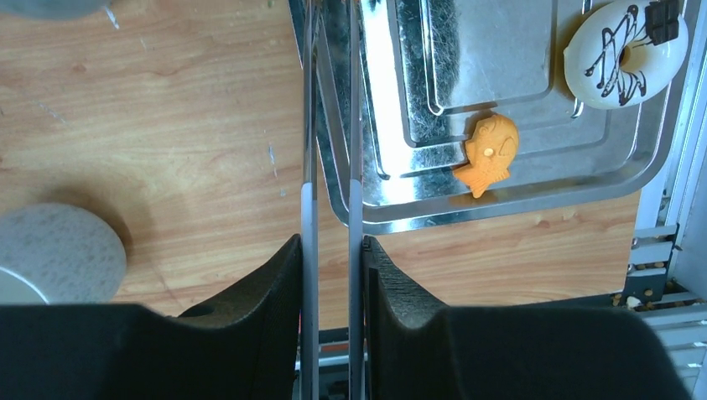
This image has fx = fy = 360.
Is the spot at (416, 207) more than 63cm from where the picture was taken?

No.

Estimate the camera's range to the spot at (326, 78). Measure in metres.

Around 0.251m.

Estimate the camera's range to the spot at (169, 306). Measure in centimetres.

Around 33.4cm.

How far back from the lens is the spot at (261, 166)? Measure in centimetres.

Around 28.0cm.

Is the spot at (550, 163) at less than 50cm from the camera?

Yes.

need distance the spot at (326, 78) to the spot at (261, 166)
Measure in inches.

Around 3.3in.

